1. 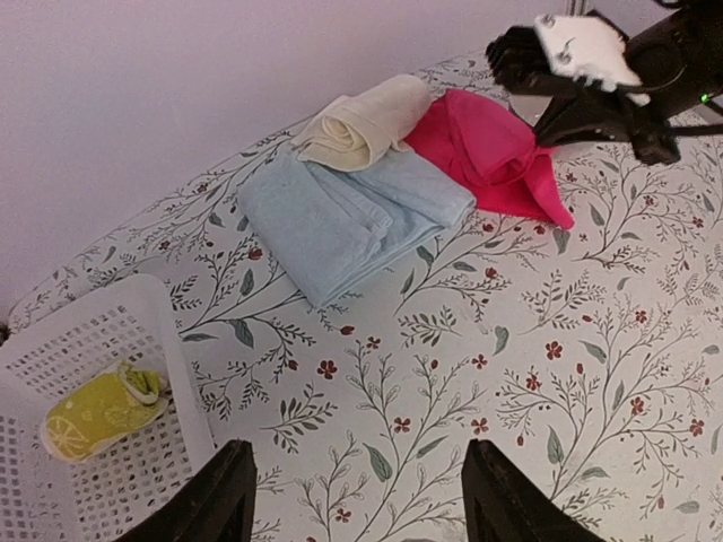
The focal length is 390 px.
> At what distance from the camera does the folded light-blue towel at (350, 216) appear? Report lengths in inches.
About 15 inches.
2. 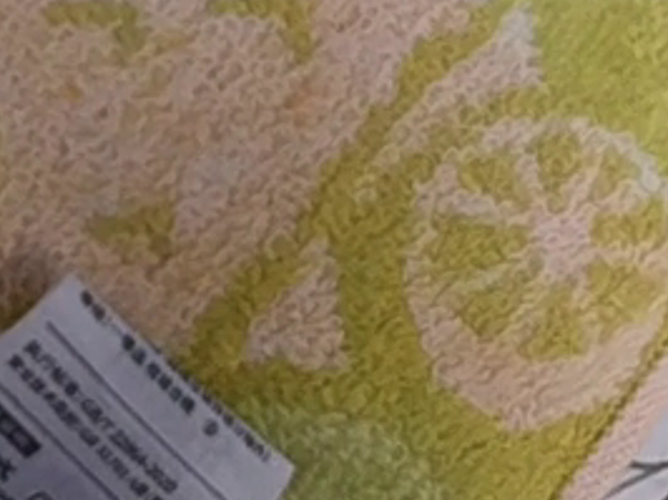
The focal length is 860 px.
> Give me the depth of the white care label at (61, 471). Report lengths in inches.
About 3 inches.
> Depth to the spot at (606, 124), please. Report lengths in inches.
About 4 inches.
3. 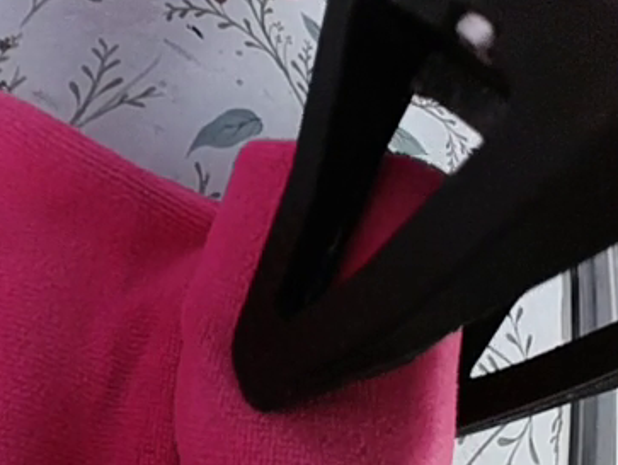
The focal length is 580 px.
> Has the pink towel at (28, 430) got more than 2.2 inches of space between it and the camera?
Yes.
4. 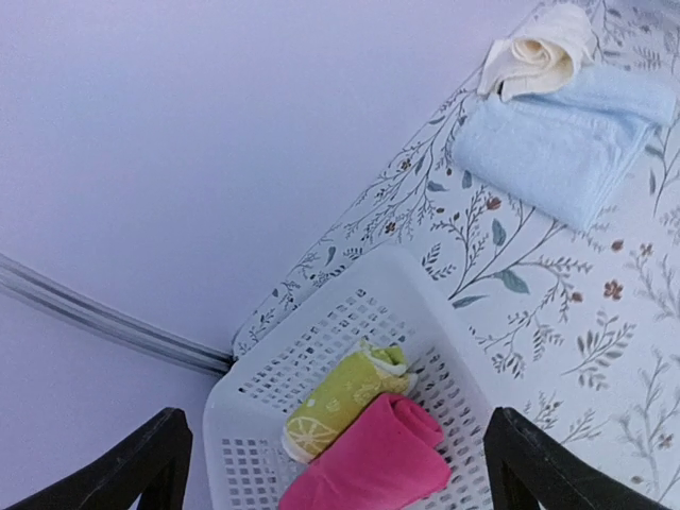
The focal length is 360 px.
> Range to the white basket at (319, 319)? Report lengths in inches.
About 11 inches.
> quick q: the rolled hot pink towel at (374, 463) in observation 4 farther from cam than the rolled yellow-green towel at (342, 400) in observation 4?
No.
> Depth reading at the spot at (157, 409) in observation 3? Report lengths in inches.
About 4 inches.
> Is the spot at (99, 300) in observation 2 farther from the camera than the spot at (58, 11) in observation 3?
No.
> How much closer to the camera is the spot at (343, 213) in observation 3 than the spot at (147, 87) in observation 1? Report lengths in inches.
11 inches.
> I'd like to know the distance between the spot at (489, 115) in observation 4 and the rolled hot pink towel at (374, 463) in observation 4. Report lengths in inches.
About 14 inches.
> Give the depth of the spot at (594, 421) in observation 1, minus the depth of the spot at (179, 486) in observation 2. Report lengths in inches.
7 inches.
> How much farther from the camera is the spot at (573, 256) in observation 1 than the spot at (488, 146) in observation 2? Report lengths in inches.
10 inches.
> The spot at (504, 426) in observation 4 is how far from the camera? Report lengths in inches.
About 3 inches.
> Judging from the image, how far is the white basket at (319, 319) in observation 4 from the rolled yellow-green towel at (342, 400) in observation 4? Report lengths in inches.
About 3 inches.
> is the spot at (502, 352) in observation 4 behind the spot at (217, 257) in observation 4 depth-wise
No.
